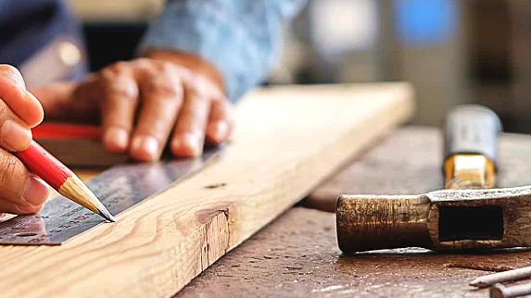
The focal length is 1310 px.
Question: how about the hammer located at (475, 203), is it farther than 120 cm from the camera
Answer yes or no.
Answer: No

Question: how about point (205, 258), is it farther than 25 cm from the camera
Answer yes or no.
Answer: Yes

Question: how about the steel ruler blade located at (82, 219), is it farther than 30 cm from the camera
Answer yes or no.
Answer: Yes

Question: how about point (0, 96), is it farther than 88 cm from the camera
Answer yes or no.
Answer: No

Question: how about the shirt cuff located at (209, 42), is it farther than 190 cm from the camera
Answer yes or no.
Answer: No

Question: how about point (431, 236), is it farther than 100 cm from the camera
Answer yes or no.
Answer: No

